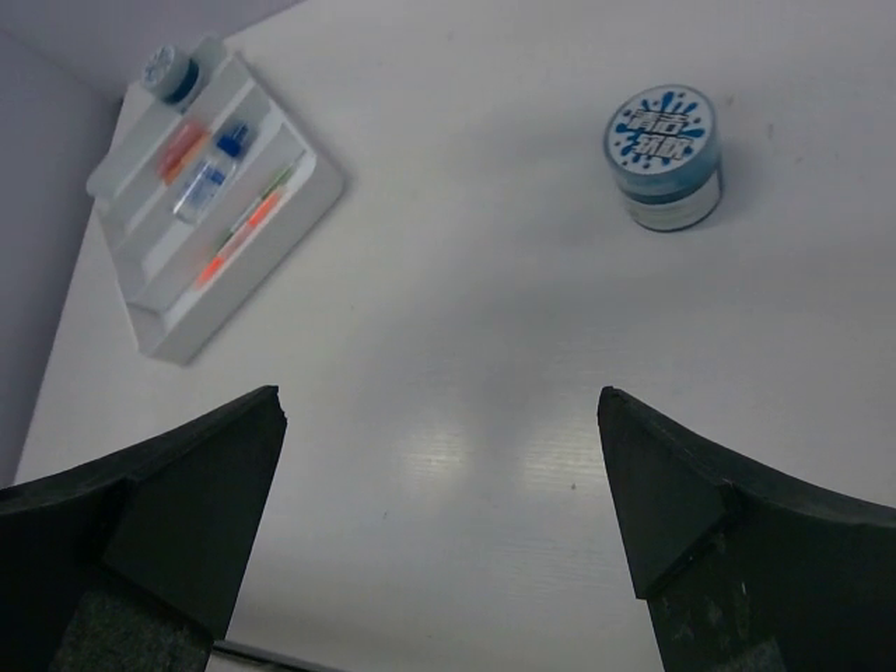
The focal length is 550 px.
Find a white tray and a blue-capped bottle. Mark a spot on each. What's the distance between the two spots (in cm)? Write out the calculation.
White tray: pixel (165, 310), depth ≈ 60.4 cm
Blue-capped bottle: pixel (212, 175), depth ≈ 60.6 cm
Gap in the image plane ≈ 15.8 cm
Depth gap = 60.6 - 60.4 = 0.2 cm
Straight-line distance = √(gap in the image plane² + depth gap²) = √(15.8² + 0.2²) = 15.8 cm
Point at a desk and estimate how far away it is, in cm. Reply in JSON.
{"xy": [462, 322], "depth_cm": 42.5}
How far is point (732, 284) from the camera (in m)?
0.341
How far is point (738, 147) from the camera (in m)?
0.365
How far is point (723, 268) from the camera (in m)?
0.346
